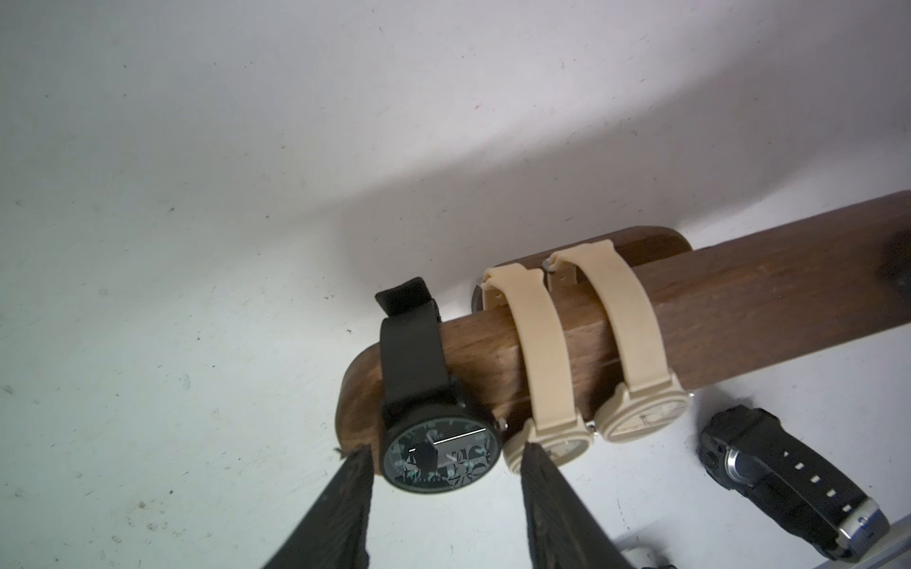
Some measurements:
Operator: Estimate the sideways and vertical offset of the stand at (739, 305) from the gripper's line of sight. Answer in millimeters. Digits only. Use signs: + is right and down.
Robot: 103, -29
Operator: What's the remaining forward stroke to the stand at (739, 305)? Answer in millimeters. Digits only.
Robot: 35
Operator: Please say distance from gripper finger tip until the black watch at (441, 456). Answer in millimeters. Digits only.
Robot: 6
